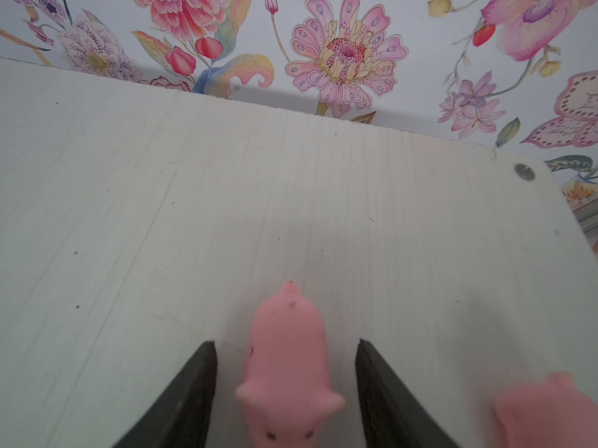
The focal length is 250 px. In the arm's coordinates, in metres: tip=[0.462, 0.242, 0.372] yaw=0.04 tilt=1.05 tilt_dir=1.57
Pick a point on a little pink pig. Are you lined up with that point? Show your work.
Little pink pig: at (289, 400)
Spot straight below the gripper: (281, 354)
Offset right in the picture ≈ 0.001 m
Offset up in the picture ≈ -0.013 m
Picture right, in the arm's axes = (cos(yaw), sin(yaw)) = (cos(0.04), sin(0.04)) = (0.999, 0.040)
Picture up, in the arm's axes = (-sin(yaw), cos(yaw)) = (-0.040, 0.999)
Move = offset right × picture right + offset up × picture up = 0.001 × (0.999, 0.040) + (-0.013) × (-0.040, 0.999) = (0.002, -0.013) m
Target = tip + move = (0.462, 0.242) + (0.002, -0.013) = (0.464, 0.229) m
Length of the move = √(0.002² + (-0.013)²) = 0.013 m
Lined up (within 0.02 m)? 0.013 < 0.02, so yes
